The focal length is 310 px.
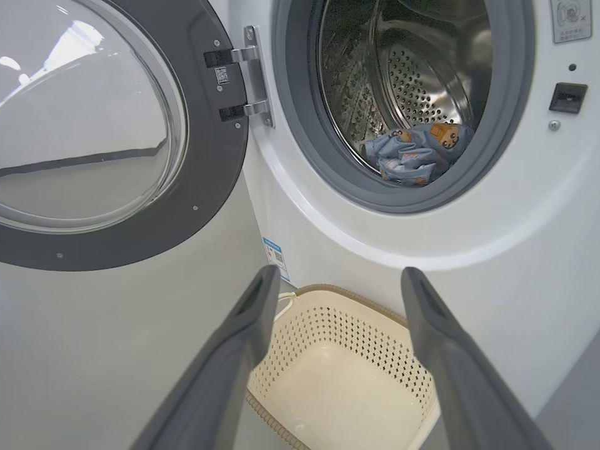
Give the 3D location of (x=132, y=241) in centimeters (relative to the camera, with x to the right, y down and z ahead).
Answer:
(-26.0, 2.6, 50.1)

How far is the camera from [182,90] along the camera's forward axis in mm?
424

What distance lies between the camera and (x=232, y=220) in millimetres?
1057

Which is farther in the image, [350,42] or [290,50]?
[350,42]

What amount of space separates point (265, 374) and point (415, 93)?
2.020ft

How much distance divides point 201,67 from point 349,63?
0.300m

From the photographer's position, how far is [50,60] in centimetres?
34.2

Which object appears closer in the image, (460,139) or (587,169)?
(587,169)

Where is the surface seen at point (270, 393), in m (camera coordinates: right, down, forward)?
(-0.048, 0.286, 0.524)

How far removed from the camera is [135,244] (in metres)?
0.507

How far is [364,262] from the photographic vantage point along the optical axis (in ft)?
1.556

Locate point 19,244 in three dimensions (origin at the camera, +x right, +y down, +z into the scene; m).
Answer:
(-0.378, 0.026, 0.437)

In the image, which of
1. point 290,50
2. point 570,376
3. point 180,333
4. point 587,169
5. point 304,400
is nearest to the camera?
point 587,169

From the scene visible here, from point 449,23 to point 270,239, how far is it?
55.1 cm

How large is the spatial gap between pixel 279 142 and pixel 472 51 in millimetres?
406

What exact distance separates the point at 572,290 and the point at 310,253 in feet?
1.308

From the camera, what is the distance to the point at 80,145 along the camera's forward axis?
395mm

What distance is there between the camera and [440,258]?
37.7 cm

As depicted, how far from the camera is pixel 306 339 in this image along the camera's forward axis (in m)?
0.581

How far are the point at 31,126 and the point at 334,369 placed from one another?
564 millimetres

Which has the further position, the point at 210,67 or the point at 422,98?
the point at 422,98

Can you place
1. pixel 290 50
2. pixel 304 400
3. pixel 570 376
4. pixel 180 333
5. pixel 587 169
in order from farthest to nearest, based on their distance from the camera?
pixel 180 333
pixel 304 400
pixel 290 50
pixel 570 376
pixel 587 169

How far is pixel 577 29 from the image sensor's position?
0.192m
